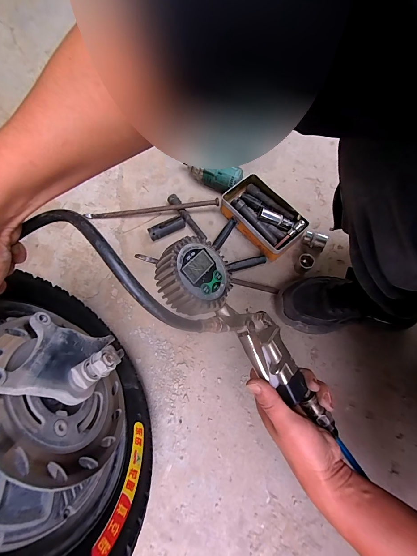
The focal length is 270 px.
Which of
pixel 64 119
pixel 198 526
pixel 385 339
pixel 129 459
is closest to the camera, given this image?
pixel 64 119

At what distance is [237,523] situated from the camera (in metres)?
0.415

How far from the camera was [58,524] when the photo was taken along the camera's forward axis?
0.835 feet

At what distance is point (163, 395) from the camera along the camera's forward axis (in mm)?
476

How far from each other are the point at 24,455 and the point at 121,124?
267 mm

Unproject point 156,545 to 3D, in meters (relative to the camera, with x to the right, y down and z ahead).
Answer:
(-0.078, 0.401, 0.404)

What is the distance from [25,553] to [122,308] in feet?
1.142

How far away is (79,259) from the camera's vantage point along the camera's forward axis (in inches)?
21.99

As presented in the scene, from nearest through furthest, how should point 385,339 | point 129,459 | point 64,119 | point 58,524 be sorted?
point 64,119
point 58,524
point 129,459
point 385,339

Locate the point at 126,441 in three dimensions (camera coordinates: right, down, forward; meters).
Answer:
(-0.110, 0.220, 0.364)

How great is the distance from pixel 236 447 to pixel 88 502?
24.3 cm

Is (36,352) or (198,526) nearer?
(36,352)

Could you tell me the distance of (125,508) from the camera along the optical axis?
303 millimetres

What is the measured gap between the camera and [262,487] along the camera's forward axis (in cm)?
43.0

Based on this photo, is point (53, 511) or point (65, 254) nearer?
point (53, 511)

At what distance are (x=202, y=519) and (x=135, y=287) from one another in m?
0.427

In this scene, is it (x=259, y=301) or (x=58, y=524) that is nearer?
(x=58, y=524)

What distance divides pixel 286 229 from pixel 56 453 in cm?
52.3

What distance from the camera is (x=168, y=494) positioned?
42.7 centimetres

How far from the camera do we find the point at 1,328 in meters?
0.265

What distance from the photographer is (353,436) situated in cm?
45.3

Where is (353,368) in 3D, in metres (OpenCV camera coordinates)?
(0.270, 0.169, 0.502)

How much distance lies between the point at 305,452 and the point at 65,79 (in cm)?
34.5
